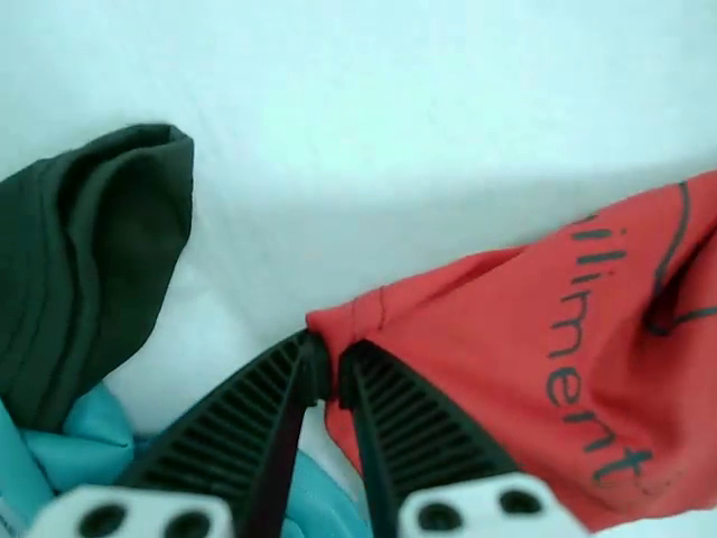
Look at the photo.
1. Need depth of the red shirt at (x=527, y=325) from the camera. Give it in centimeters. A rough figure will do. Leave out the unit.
16
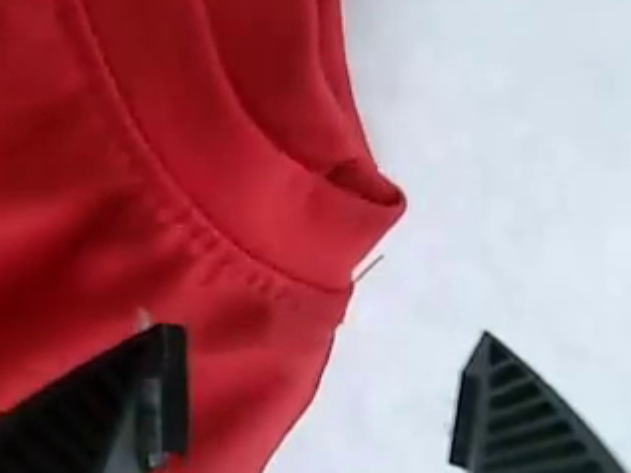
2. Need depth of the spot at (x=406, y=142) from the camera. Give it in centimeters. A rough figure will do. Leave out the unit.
16
